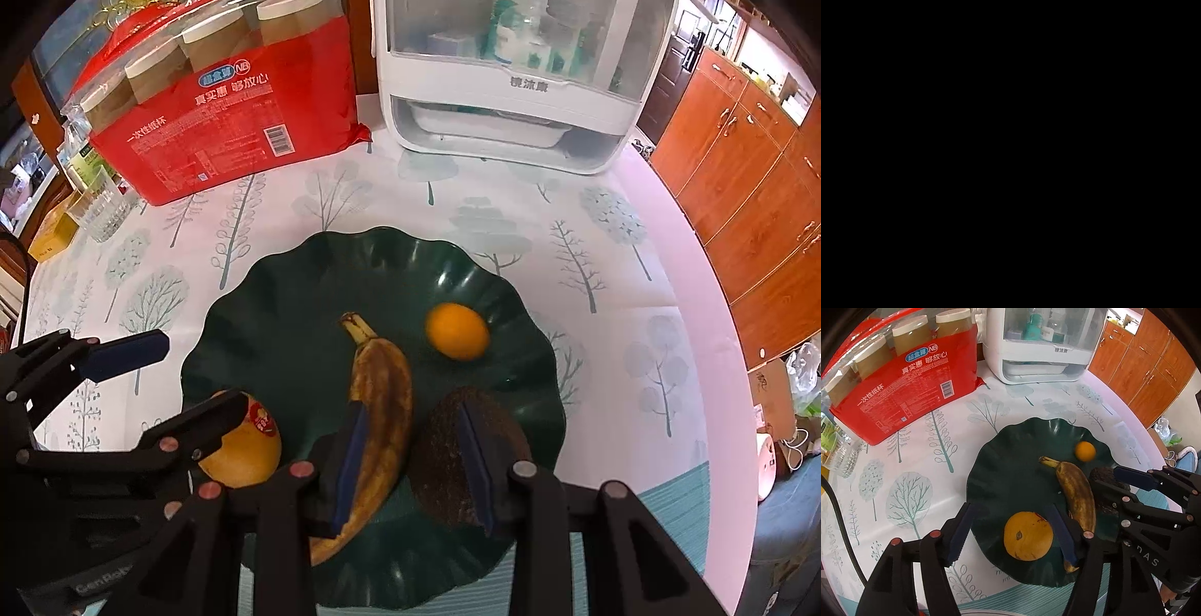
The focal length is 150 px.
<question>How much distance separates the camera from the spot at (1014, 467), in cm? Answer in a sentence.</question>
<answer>That's 19.7 cm.</answer>
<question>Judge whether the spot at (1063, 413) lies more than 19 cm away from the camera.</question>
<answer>Yes.</answer>
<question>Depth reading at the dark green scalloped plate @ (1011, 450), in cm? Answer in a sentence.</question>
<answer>The depth is 20.3 cm.</answer>
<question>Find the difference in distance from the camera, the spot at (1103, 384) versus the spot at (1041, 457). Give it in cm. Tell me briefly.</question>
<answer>Around 16.1 cm, I think.</answer>
